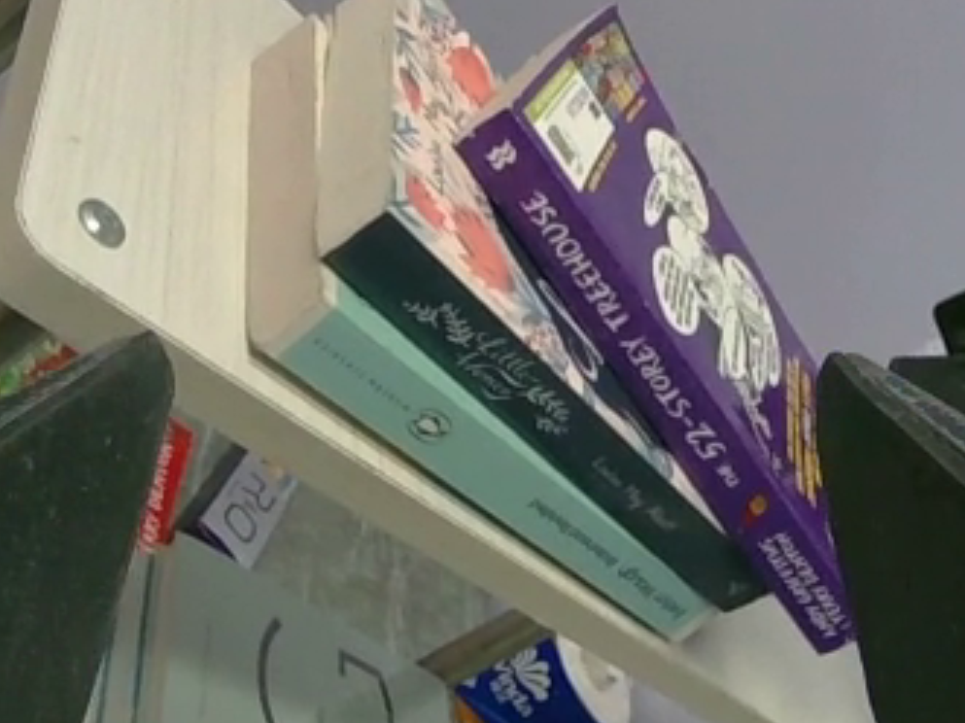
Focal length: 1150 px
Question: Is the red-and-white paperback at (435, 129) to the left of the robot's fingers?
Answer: Yes.

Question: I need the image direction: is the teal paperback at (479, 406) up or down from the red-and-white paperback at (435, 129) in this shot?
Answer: Down.

